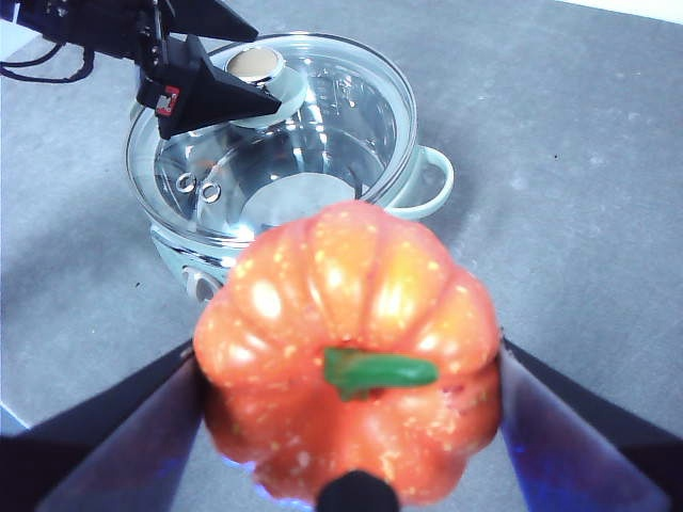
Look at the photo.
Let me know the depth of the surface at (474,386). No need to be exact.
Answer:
10 cm.
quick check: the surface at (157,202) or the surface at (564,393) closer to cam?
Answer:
The surface at (564,393).
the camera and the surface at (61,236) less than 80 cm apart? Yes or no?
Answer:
Yes.
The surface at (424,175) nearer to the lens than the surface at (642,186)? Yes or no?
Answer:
Yes.
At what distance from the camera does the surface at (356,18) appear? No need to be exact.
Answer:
71 cm.
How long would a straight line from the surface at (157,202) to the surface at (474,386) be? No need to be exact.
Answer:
34 cm.
